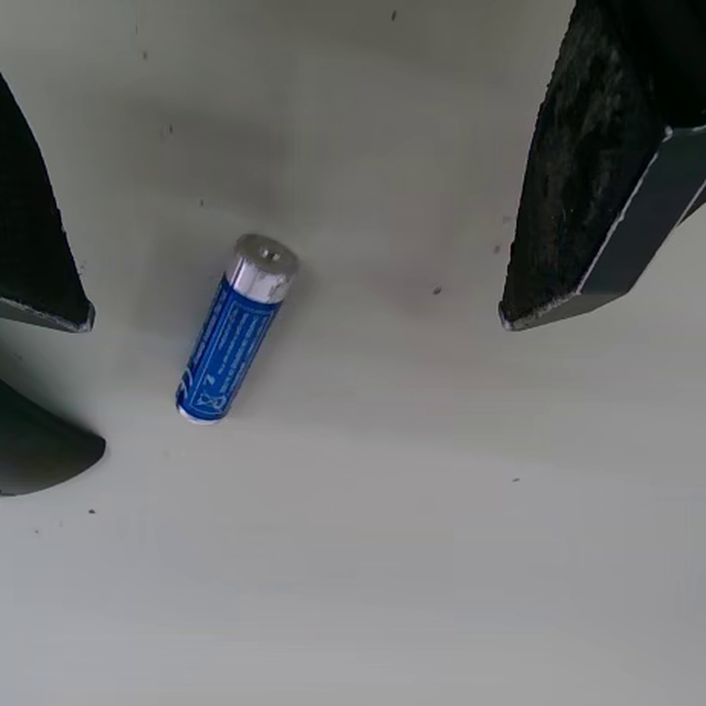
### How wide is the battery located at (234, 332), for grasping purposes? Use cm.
~1.3 centimeters

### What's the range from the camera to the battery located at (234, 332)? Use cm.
~13.3 centimeters

